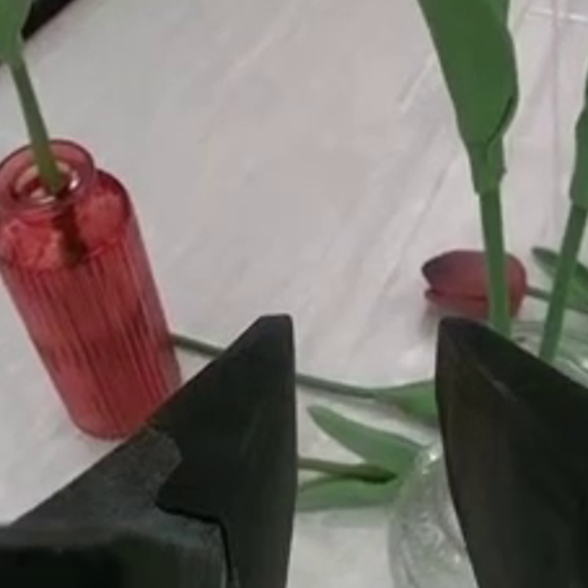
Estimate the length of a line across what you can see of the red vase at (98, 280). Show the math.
Actual span ≈ 4.9 cm
Endpoints: (22, 315), (147, 259)
Span in the image = √((147 - 22)² + (315 - 259)²) = 137 px
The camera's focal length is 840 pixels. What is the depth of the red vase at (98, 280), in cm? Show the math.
Depth = focal length · actual span / span in the image = 840 · 4.9 / 137 = 30.0 cm
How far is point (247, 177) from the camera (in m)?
0.46
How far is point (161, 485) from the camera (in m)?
0.06
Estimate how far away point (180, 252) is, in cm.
42.9
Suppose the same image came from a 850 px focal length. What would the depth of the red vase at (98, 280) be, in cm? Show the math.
Depth = focal length · actual span / span in the image = 850 · 4.9 / 137 = 30.4 cm
